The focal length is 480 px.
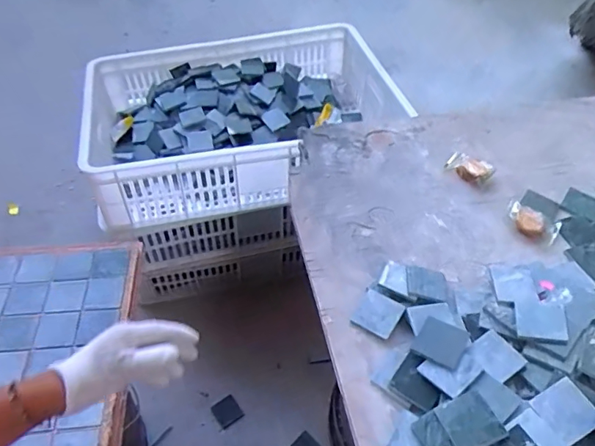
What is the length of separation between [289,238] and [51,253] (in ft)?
1.71

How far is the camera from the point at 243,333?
1144 millimetres

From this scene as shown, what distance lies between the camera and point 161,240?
97.7 cm

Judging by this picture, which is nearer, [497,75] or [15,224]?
[15,224]

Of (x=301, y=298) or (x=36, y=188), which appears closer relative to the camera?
(x=301, y=298)

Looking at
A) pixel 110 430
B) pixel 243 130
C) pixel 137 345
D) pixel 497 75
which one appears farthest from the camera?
pixel 497 75

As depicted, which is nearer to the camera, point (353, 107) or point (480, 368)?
point (480, 368)

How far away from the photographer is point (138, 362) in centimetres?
45.8

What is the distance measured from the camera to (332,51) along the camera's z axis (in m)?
1.12

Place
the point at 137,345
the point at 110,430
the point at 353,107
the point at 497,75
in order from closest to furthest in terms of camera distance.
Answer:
the point at 137,345 < the point at 110,430 < the point at 353,107 < the point at 497,75

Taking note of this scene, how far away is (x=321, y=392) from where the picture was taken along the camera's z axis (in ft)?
3.42

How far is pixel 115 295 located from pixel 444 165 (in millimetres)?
538

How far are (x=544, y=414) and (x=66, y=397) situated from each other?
1.502 feet

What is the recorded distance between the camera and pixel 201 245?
3.390 ft

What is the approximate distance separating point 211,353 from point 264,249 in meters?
0.27

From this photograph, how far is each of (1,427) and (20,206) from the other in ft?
3.55

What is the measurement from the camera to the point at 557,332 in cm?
52.9

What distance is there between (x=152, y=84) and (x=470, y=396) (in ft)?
2.98

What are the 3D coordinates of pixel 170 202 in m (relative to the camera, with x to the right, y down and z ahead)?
(-0.236, -0.039, 0.895)

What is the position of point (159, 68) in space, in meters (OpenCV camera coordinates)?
(-0.299, -0.335, 1.044)

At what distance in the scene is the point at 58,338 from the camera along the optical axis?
62.6 cm

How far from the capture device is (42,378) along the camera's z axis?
16.62 inches

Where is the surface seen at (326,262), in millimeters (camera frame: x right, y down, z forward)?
(39, 54, 651)
